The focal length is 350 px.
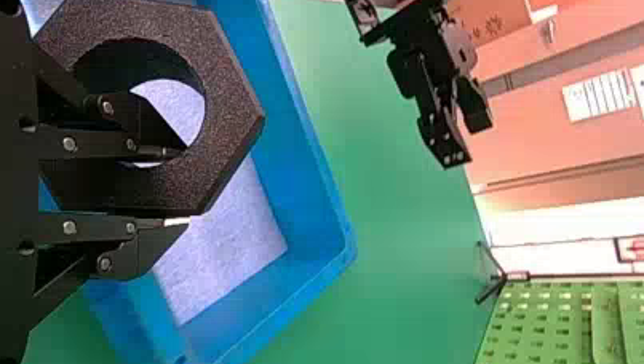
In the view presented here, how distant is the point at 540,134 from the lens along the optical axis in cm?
215.4

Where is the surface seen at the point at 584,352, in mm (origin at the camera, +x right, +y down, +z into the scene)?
(565, 367, 721)

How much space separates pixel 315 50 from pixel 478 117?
0.33 m

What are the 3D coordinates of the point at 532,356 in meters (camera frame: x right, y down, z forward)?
(0.476, 0.396, 0.758)

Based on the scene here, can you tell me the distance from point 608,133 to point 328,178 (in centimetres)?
228.4

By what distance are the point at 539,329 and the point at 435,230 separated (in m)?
0.37

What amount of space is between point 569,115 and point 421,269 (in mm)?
1944

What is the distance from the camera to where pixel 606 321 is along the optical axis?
0.77m

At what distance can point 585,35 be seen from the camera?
1.96 metres

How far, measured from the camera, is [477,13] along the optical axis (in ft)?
7.39

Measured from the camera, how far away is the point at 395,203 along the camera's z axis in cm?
69.8

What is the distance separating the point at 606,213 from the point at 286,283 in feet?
7.18

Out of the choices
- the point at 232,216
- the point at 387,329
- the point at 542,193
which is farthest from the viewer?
the point at 542,193

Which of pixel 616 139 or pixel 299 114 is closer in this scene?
pixel 299 114

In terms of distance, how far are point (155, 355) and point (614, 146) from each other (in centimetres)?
250.3

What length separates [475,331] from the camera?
847 millimetres

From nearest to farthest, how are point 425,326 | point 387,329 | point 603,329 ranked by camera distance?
point 387,329 → point 425,326 → point 603,329

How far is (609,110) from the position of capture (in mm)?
1933

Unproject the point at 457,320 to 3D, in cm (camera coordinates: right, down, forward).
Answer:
(31.6, 32.2, 78.9)

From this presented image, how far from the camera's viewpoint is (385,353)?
22.54 inches

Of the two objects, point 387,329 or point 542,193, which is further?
point 542,193

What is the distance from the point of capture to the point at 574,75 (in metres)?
2.01

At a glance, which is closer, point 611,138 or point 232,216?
point 232,216
